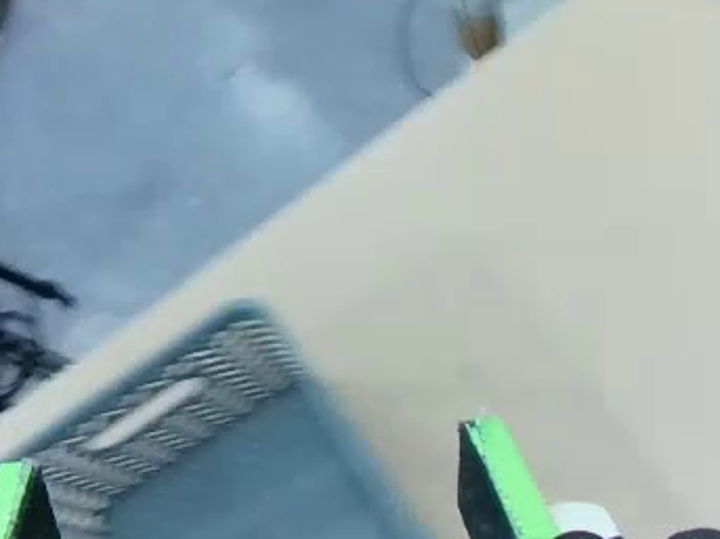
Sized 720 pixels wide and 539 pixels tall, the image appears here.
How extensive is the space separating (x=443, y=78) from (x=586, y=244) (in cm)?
122.2

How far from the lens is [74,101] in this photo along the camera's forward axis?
1.979 meters

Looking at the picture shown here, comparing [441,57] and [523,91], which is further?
[441,57]

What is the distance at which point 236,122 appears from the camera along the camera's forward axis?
177.7cm

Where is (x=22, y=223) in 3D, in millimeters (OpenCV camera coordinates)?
(-884, -116, 1858)

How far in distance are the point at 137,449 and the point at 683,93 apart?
46.6 centimetres

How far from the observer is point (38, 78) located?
6.760ft

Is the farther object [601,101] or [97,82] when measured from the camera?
[97,82]

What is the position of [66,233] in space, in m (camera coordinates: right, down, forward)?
(-0.729, -0.085, 1.795)

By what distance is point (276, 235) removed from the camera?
0.580 m

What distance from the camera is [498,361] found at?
1.630 ft

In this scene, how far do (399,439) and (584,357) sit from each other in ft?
0.433

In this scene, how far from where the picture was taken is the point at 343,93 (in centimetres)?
171.8

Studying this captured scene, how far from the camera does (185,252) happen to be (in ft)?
5.496

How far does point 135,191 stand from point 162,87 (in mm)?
312

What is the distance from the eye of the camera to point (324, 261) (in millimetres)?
560

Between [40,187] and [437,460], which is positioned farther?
[40,187]

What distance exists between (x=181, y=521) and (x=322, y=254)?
219 mm

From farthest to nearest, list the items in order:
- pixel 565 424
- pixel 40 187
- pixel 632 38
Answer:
pixel 40 187 > pixel 632 38 > pixel 565 424

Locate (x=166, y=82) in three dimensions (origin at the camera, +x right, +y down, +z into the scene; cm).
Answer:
(-49.9, -48.8, 189.7)

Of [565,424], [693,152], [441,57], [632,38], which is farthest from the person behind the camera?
[441,57]

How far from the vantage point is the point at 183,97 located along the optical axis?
185.6 centimetres

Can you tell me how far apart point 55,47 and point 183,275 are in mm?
977
